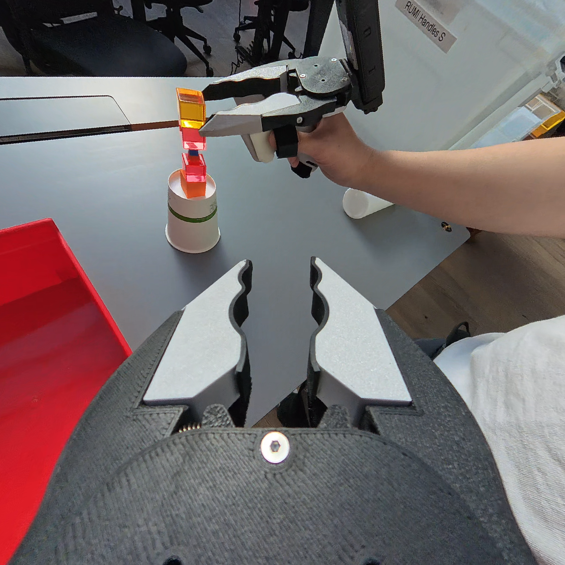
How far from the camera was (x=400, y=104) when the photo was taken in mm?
603

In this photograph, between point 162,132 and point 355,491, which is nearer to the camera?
point 355,491

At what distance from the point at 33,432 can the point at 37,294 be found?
0.163 m

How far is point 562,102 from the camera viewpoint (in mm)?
1422

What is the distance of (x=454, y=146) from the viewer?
63.2 centimetres

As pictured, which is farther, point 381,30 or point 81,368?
point 381,30

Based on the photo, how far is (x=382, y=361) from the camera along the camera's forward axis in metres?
0.073

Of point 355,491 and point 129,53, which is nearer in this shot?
point 355,491

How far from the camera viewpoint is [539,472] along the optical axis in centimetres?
18.5

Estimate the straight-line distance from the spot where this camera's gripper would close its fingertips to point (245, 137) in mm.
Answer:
170

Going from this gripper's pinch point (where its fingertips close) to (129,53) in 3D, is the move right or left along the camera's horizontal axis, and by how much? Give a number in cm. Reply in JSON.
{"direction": "left", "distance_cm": 65.4}

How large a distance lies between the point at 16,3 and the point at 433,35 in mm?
1269

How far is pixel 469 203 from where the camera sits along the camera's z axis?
0.851 feet

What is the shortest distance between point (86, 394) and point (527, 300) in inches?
108.76

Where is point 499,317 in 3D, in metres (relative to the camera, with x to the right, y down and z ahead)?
(1.587, 0.257, 1.734)

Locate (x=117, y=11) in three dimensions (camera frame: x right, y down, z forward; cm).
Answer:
(-86.8, -142.7, 124.6)

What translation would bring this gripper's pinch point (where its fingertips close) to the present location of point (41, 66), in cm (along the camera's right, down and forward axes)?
(-95.4, -83.8, 78.5)

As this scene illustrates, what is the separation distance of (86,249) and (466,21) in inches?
31.38

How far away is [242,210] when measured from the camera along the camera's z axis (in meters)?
0.475

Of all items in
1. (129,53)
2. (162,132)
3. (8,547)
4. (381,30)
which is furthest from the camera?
(129,53)

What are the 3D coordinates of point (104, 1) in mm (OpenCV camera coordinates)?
(-823, -1303, 1098)

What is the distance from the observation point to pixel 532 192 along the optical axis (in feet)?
0.752

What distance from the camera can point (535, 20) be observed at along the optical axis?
15.65 inches

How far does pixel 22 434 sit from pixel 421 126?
892mm

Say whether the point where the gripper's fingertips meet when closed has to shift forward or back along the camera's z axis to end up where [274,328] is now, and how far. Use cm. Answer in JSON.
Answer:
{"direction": "forward", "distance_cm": 23.3}

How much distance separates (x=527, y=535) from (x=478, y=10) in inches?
30.03

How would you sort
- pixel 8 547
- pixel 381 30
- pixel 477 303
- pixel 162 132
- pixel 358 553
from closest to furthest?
1. pixel 358 553
2. pixel 8 547
3. pixel 162 132
4. pixel 381 30
5. pixel 477 303
